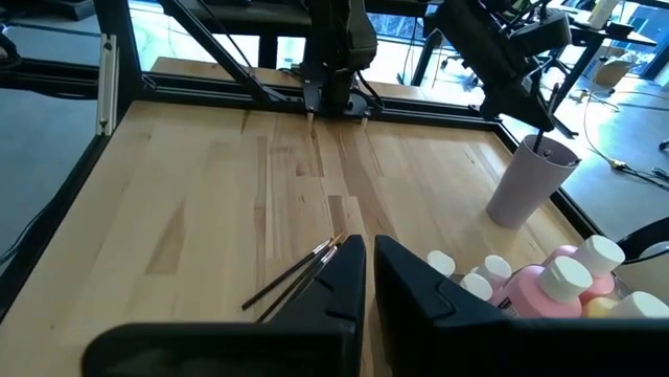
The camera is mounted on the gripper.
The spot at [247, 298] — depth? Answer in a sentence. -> I'd say 355 millimetres.
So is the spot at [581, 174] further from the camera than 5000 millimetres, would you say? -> No.
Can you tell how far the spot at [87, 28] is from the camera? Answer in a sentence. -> I'd say 2594 millimetres.
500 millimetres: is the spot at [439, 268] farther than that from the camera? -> No.
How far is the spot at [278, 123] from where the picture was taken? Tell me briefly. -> 615 millimetres from the camera.
